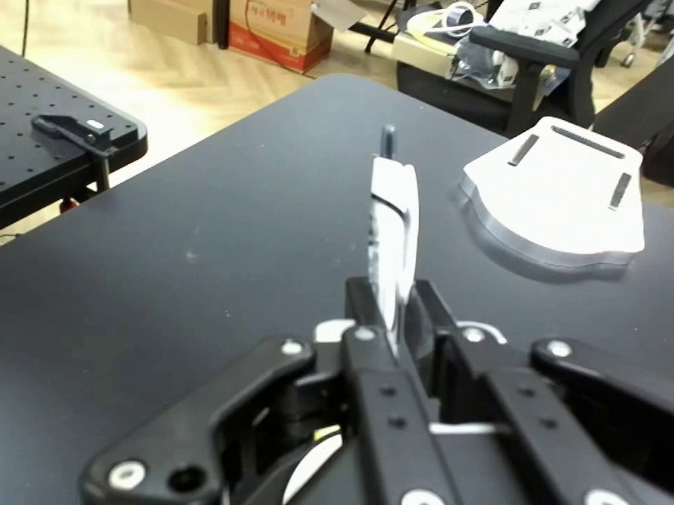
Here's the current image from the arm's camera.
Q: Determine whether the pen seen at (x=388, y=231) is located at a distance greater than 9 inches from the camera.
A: no
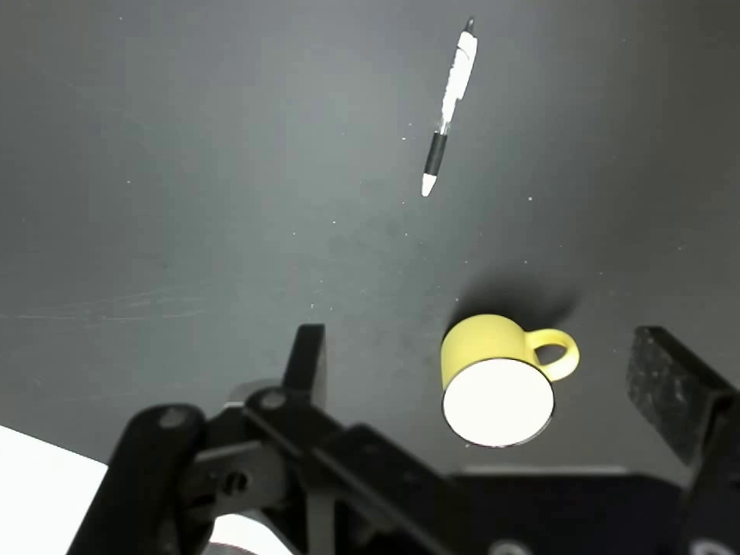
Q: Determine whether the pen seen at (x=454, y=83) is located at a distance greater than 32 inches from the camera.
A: no
